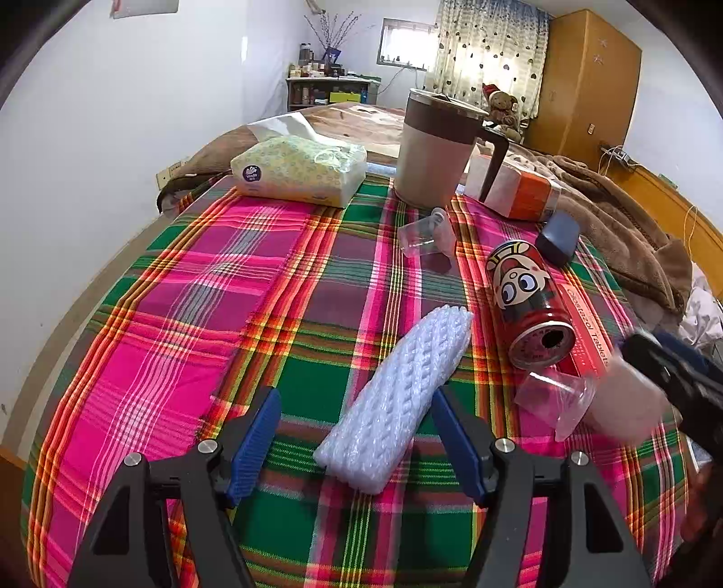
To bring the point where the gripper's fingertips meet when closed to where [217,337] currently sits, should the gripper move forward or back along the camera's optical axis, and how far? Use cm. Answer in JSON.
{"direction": "forward", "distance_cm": 2.6}

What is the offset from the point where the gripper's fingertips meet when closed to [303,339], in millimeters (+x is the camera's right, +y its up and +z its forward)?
(-33, 22, 34)

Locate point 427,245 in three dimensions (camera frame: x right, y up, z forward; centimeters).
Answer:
(5.9, 6.2, 23.0)

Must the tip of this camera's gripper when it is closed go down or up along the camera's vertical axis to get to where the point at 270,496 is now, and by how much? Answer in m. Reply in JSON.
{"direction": "down", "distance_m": 0.047}

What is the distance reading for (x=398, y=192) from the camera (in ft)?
1.020

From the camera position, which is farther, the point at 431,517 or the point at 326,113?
the point at 326,113

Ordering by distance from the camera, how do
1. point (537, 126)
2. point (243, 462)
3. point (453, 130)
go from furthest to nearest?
point (537, 126) > point (453, 130) > point (243, 462)

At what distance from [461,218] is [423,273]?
12.8 cm

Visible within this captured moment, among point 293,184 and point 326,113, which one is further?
point 326,113

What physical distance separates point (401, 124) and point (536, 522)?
1.391 m

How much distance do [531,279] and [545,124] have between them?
8.229 ft

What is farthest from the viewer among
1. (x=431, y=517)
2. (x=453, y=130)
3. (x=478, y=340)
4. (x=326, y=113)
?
(x=326, y=113)

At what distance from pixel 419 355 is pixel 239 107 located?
1954 millimetres

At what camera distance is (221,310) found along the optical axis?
0.558ft

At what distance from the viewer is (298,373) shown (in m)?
0.149

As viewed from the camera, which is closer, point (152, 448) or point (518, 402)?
point (152, 448)

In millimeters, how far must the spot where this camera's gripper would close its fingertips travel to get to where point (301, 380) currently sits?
35

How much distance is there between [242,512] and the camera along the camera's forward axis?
3.80 inches

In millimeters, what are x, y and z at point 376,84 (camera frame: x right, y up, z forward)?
(157, 2039, 1798)

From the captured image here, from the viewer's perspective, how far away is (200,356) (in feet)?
0.481

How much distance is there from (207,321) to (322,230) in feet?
0.434

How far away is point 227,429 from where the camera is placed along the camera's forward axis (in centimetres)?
8.1

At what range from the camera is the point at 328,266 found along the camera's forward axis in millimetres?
210

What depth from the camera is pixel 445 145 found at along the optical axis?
0.777ft

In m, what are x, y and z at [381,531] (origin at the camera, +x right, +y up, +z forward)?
(0.010, -0.097, 0.099)

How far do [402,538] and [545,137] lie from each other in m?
2.597

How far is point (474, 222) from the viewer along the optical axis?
290mm
